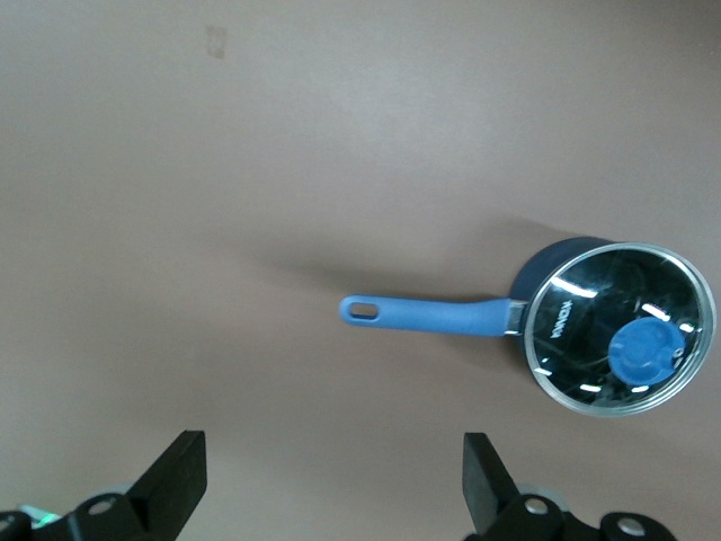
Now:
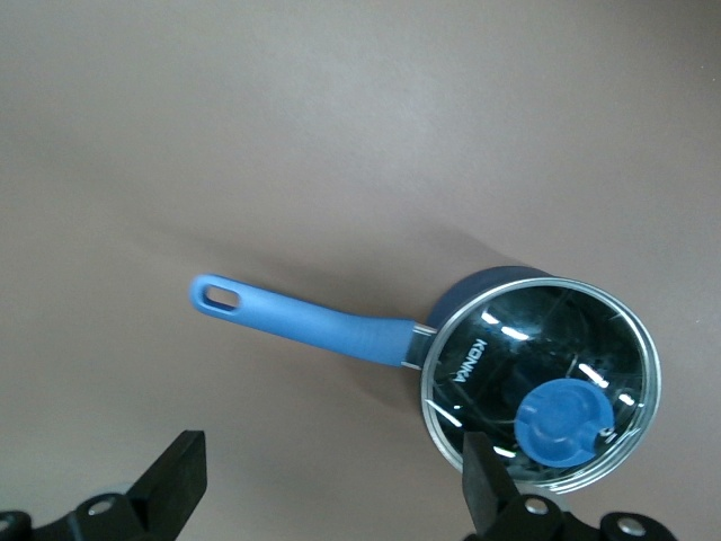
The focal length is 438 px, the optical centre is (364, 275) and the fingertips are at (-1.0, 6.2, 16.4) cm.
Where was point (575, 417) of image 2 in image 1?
[653, 345]
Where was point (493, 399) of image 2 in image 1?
[582, 346]
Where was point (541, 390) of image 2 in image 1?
[624, 330]
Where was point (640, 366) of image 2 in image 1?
[694, 299]
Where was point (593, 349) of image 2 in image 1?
[656, 292]
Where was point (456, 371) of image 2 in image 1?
[551, 330]
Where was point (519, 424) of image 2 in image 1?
[612, 358]
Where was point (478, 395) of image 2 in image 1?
[566, 346]
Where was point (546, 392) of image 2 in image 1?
[628, 331]
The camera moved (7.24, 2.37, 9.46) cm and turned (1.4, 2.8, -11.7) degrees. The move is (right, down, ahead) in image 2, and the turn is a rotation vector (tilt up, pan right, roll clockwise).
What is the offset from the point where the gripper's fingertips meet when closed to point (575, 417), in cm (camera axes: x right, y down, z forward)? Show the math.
Same point in image 1: (653, 345)
Lens distortion: small, but there's too little parallax to triangulate reliably
Estimated depth ≈ 27.9 cm
Right of the camera ≈ 13.6 cm
Down from the camera ≈ 9.1 cm
Offset = (right, down, depth) − fingertips = (13.6, 9.1, 27.9) − (-1.0, 6.2, 16.4) = (14.6, 2.9, 11.5) cm
Between the fingers? no
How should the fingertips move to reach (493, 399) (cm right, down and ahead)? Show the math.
Same point in image 1: (582, 346)
Lens distortion: small
Without the rotation = (582, 346) rotated by (-1.4, -2.8, 11.7) degrees = (538, 395)
Disparity in x = 538 − 493 = 45 px
Pixels from centre = 538 − 364 = 174 px
Depth = (focal length × move right − pixels from centre × move ahead) / disparity = (438 × 7.24 − 174 × 9.46) / 45 = (3171.12 − 1646.04) / 45 = 1525.08 / 45 = 33.9 cm
Right of the camera = (x − centre x) × depth / focal length = (493 − 364) × 33.9 / 438 = 10.0 cm
Down from the camera = (y − centre y) × depth / focal length = (399 − 275) × 33.9 / 438 = 9.6 cm
Offset = (right, down, depth) − fingertips = (10.0, 9.6, 33.9) − (-1.0, 6.2, 16.4) = (11.0, 3.4, 17.5) cm
Between the fingers? no
